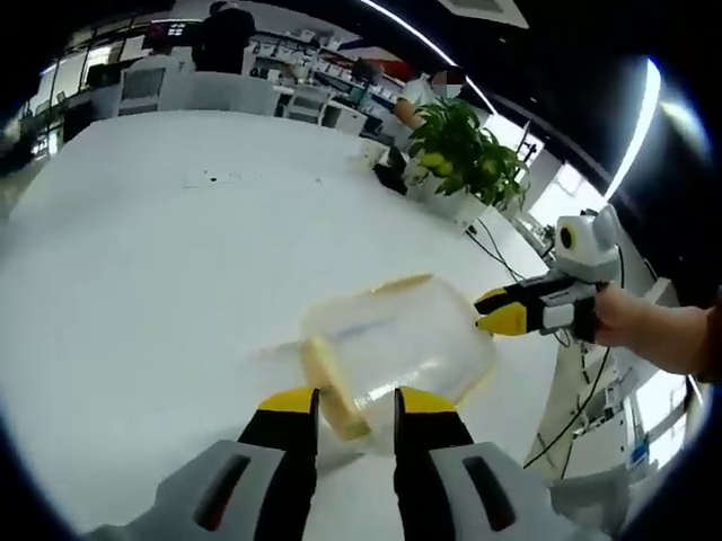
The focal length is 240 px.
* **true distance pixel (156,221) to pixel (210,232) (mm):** 79
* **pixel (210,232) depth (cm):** 23.6
